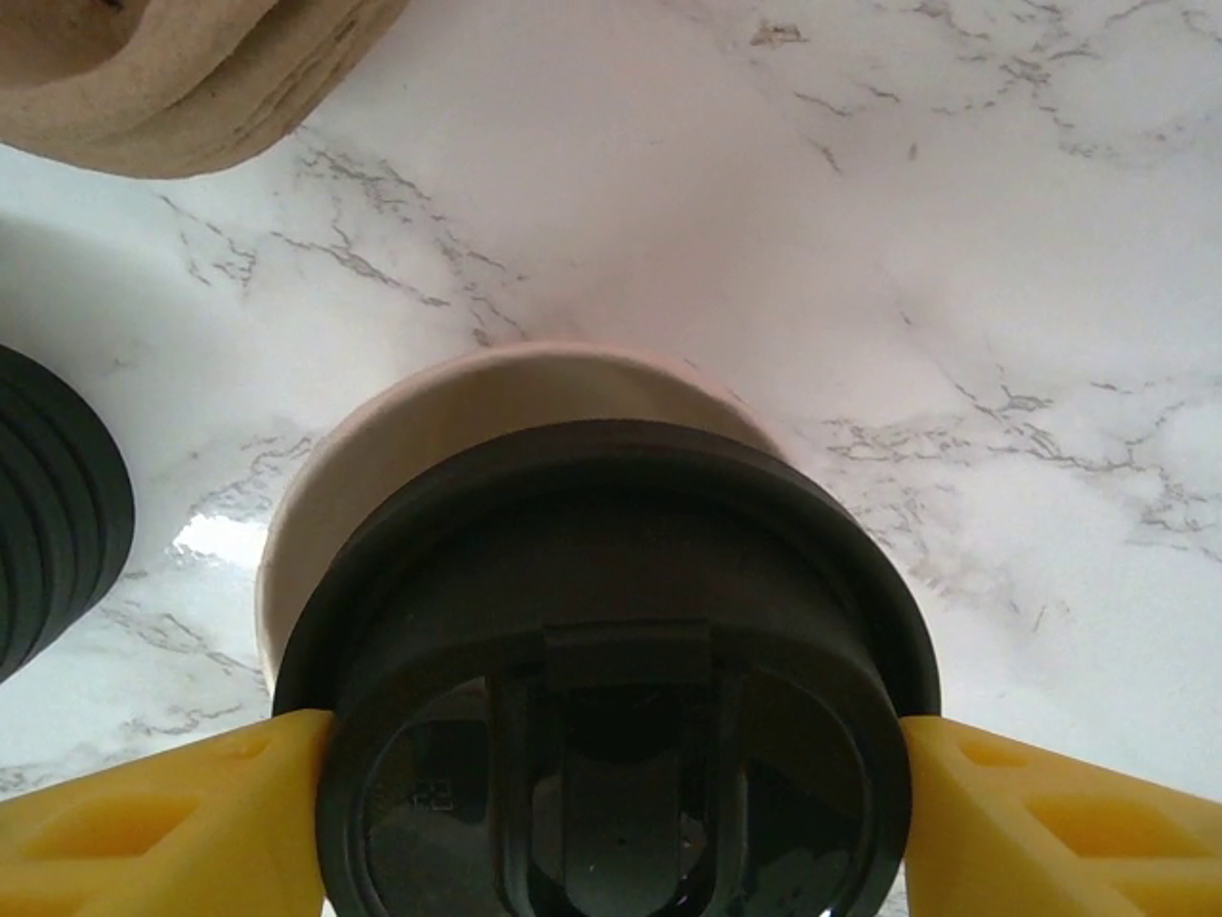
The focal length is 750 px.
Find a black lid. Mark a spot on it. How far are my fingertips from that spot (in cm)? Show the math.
Where the fingertips would meet: pixel (615, 755), depth ≈ 9.3 cm
Black lid: pixel (617, 663), depth ≈ 7.3 cm
Ahead = object depth − fingertip depth = 7.3 − 9.3 = -2.0 cm
Right of the fingertips ≈ 0.0 cm
Down from the fingertips ≈ -1.7 cm
Distance = √(ahead² + right² + down²) = √((-2.0)² + 0.0² + (-1.7)²) = 2.6 cm
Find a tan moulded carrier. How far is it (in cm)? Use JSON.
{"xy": [128, 86], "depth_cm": 11.0}
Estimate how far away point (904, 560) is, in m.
0.241
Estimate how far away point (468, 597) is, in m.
0.079
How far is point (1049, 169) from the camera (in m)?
0.212
